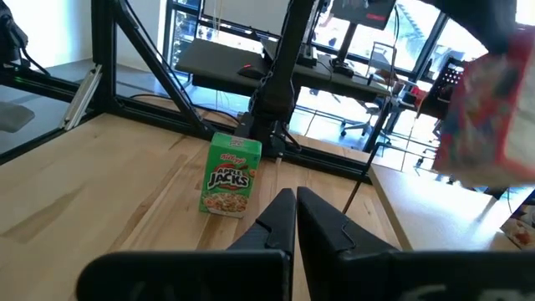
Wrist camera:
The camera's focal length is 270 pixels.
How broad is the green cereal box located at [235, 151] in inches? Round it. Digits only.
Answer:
3
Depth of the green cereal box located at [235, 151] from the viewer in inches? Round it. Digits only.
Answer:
15
